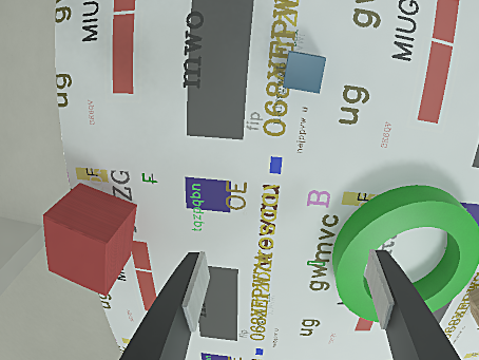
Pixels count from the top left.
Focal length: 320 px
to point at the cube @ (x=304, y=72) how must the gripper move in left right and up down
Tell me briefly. Correction is 0.9 centimetres right and 6.7 centimetres up.
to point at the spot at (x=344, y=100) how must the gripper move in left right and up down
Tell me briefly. Correction is 3.5 centimetres right and 4.9 centimetres up.
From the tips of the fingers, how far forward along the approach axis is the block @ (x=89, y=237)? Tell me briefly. It's 4.1 centimetres.
